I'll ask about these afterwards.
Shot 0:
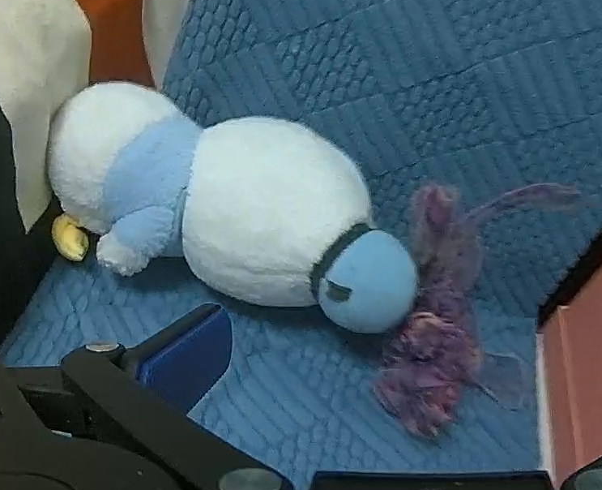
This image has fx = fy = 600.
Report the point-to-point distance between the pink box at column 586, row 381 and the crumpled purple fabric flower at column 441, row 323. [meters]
About 0.144 m
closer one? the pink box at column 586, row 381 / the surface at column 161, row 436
The surface at column 161, row 436
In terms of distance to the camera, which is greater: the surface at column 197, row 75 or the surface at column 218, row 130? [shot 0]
The surface at column 197, row 75
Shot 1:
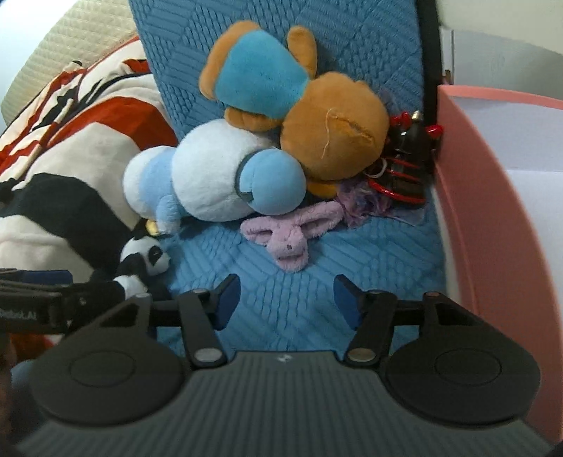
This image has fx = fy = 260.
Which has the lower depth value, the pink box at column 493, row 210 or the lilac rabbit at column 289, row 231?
The pink box
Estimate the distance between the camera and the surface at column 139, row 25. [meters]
About 0.229 m
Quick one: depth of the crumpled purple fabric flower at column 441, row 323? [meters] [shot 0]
About 0.400 m
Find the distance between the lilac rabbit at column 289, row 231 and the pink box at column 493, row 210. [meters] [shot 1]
About 0.171 m
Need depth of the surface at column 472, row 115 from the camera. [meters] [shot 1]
About 0.210 m
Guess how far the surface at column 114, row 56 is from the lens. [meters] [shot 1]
About 0.488 m
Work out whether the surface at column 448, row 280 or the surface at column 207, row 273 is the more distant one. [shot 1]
The surface at column 207, row 273
